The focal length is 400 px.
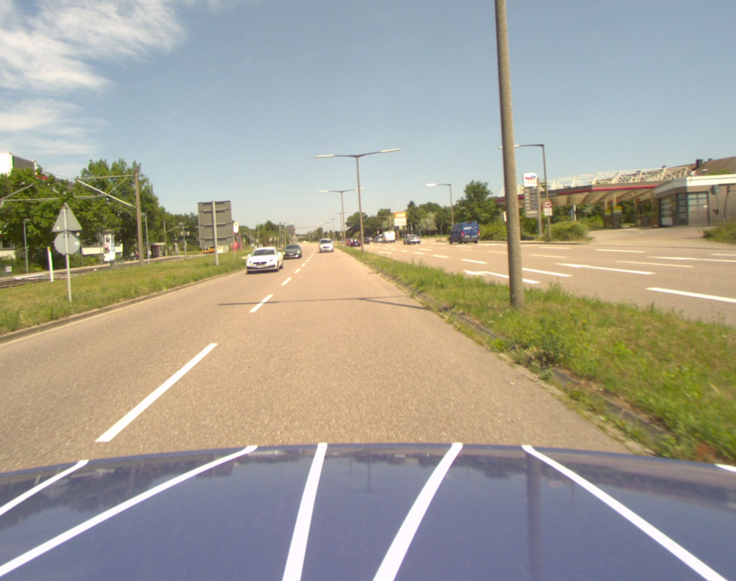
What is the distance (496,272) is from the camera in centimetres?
1637

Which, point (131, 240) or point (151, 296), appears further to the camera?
point (131, 240)

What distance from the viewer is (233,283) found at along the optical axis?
17.7m

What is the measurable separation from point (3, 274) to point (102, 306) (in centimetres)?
2700

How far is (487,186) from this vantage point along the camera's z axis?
6518cm

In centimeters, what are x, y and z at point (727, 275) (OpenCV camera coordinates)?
(976, -50, 1223)

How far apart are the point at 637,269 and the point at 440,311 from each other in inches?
382

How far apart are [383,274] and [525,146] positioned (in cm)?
2544

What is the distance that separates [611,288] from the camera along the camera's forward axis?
36.7 feet

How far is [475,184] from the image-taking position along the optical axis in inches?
2628

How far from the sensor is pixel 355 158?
3363 cm

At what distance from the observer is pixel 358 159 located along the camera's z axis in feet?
111

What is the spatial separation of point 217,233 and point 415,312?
21.9 metres

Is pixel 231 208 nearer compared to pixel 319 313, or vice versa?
pixel 319 313

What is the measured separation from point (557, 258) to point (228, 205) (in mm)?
20698

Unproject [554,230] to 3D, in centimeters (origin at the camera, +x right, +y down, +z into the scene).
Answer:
(1666, -557, 3810)

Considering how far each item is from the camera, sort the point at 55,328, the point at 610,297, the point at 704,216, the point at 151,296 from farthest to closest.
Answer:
the point at 704,216 → the point at 151,296 → the point at 610,297 → the point at 55,328

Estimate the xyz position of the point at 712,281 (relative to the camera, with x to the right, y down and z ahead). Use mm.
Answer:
(8760, -321, 11430)

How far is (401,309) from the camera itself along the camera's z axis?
956 centimetres

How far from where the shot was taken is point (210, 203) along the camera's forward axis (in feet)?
88.0

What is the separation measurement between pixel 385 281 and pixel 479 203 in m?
53.7

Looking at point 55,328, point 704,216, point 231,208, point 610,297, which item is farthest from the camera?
point 704,216
